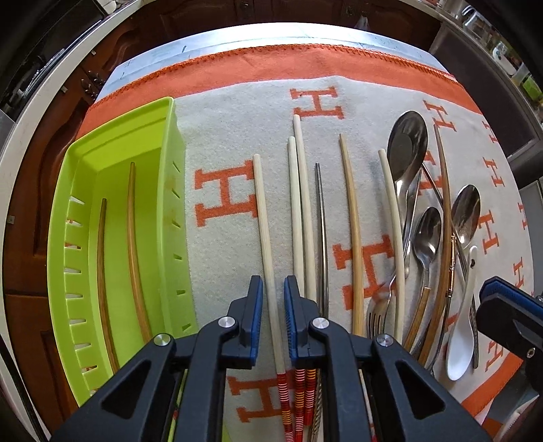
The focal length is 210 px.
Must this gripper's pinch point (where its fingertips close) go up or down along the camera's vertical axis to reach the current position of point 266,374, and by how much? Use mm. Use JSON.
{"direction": "down", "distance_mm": 60}

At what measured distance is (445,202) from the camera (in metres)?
0.124

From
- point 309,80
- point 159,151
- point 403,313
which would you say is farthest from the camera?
point 309,80

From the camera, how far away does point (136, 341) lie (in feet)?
0.386

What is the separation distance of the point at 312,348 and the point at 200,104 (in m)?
0.208

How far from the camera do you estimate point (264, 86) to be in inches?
6.65

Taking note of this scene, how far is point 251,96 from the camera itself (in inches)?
6.53

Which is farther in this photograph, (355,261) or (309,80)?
(309,80)

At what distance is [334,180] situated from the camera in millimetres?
146

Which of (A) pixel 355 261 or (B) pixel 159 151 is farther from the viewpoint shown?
(B) pixel 159 151

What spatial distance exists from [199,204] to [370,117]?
0.171 meters

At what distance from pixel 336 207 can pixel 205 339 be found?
0.382 ft

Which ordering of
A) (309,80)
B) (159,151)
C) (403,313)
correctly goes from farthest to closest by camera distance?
(309,80) → (159,151) → (403,313)

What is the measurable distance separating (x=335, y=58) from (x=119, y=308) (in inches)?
13.43

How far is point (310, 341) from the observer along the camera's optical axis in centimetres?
7.3

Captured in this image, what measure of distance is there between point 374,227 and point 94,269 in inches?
8.94

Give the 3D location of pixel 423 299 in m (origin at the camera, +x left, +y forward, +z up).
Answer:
(-0.109, 0.113, -0.049)

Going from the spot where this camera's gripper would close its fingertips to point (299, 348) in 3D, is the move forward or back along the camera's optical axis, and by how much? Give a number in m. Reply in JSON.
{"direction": "back", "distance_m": 0.061}

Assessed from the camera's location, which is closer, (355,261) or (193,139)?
(355,261)

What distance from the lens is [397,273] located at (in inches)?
4.68

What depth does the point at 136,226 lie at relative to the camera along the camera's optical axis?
0.138 metres

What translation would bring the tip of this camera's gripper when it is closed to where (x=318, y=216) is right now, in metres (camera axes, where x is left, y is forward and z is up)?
(-0.033, 0.008, 0.045)

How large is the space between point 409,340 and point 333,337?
3.72 inches

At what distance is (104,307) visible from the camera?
0.394 feet

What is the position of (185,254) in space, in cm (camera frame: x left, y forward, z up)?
(5.6, 12.9, -1.5)

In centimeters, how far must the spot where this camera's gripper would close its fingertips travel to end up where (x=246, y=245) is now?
3.0

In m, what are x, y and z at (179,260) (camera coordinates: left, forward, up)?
(0.054, 0.115, -0.017)
